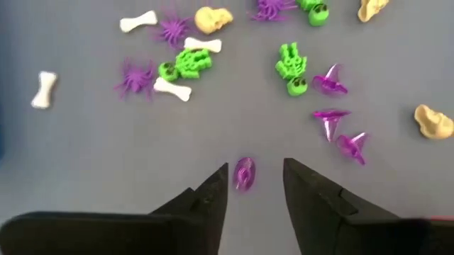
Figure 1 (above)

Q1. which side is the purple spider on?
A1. Left.

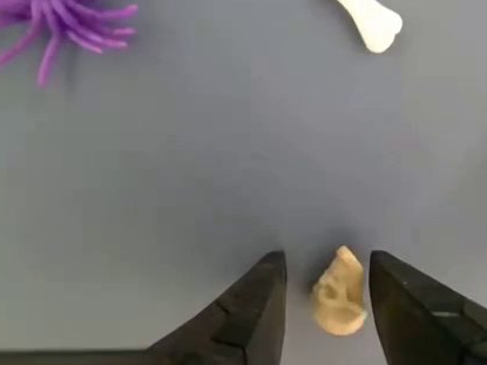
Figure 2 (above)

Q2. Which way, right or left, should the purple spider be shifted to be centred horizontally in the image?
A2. Right.

